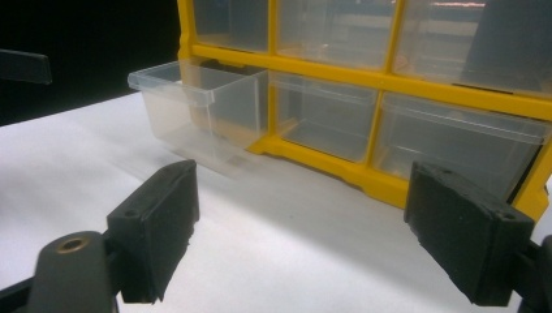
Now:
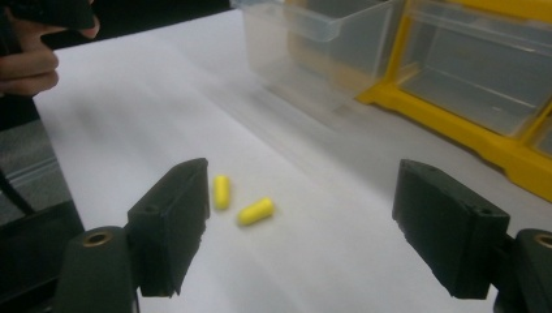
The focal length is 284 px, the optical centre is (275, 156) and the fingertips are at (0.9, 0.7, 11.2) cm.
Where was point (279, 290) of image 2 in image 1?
out of view
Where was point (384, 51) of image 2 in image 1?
[261, 111]
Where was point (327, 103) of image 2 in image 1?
[220, 155]
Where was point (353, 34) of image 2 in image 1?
[229, 100]
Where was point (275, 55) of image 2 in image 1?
[178, 124]
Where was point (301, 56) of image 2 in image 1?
[201, 122]
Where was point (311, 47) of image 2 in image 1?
[202, 113]
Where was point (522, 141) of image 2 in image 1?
[367, 164]
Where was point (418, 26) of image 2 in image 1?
[286, 92]
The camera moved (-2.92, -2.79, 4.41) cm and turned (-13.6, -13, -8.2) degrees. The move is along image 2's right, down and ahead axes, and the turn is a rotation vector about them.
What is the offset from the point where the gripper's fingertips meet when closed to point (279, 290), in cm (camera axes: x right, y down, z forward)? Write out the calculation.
Match in image 1: out of view, so can't triangulate
Depth by eye ≈ 16.4 cm
Right of the camera = (x - centre x) * depth / focal length = (279 - 275) * 16.4 / 284 = 0.2 cm
Down from the camera = (y - centre y) * depth / focal length = (290 - 156) * 16.4 / 284 = 7.7 cm
Offset = (right, down, depth) - fingertips = (0.2, 7.7, 16.4) - (0.9, 0.7, 11.2) = (-0.7, 7.0, 5.2) cm
Would the fingertips close on that exact spot? no
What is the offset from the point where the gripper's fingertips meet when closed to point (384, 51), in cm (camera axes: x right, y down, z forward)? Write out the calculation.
Match in image 1: (261, 111)
Lens distortion: small
With the camera's turn undone = (261, 111) rotated by (13.6, 13, 8.2) degrees = (340, 39)
Parallax in x = 340 - 384 = -44 px
Pixels from centre = 340 - 275 = 65 px
Depth = (focal length * move right - pixels from centre * move ahead) / parallax = (284 * (-2.92) - 65 * 4.41) / (-44) = (-829.28 - 286.65) / (-44) = -1115.93 / (-44) = 25.4 cm
Right of the camera = (x - centre x) * depth / focal length = (384 - 275) * 25.4 / 284 = 9.7 cm
Down from the camera = (y - centre y) * depth / focal length = (51 - 156) * 25.4 / 284 = -9.4 cm
Offset = (right, down, depth) - fingertips = (9.7, -9.4, 25.4) - (0.9, 0.7, 11.2) = (8.8, -10.1, 14.2) cm
Would the fingertips close on that exact spot? no
